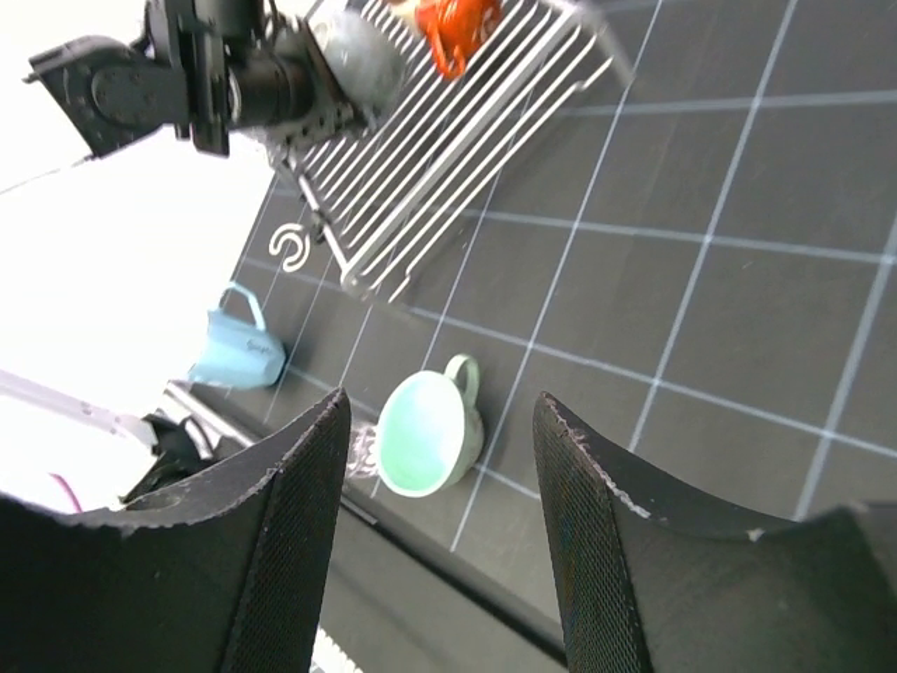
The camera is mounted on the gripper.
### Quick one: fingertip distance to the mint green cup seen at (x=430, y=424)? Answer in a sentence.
The Euclidean distance from the gripper fingertips to the mint green cup seen at (x=430, y=424) is 32.0cm.

